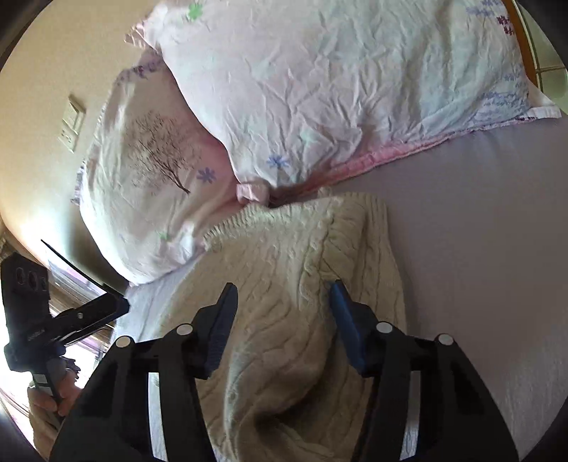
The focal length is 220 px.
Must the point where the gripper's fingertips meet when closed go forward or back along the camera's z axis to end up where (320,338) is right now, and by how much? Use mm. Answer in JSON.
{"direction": "back", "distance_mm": 26}

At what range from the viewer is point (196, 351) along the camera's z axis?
0.07m

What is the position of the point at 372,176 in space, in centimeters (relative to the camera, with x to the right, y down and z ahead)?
(9.9, -6.0, 22.3)

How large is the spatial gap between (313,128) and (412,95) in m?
0.10

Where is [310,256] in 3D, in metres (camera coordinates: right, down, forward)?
(0.018, 0.016, 0.143)

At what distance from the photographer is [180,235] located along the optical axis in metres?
0.32

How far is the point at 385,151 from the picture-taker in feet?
0.70

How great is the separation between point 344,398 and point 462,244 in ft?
0.43

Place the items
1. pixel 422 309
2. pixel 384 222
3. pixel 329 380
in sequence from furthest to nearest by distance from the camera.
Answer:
pixel 384 222 > pixel 422 309 > pixel 329 380

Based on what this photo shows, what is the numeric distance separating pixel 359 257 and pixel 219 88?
0.20 m

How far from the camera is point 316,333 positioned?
10.5 centimetres

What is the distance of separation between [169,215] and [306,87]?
0.27 metres

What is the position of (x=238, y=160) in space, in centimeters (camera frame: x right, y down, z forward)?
(-5.2, -8.2, 23.8)

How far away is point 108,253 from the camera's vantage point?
40.2cm

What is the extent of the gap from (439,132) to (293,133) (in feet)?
0.52

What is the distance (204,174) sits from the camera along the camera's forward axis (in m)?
0.28

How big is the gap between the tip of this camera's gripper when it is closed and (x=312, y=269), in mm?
22

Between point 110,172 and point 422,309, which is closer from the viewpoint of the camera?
point 422,309

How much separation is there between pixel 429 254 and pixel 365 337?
10.2 cm

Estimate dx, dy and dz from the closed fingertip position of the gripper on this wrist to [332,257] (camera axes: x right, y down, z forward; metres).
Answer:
(0.031, -0.020, 0.009)

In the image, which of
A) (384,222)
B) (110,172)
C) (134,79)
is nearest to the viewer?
(384,222)

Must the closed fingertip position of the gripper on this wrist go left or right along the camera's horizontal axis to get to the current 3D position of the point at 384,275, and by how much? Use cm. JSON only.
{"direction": "right", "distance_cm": 6.9}

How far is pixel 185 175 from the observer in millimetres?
278

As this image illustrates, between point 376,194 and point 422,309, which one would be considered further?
point 376,194

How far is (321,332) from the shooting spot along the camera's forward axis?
10.6cm

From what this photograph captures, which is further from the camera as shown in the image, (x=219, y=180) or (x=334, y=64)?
(x=219, y=180)

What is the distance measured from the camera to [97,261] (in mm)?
778
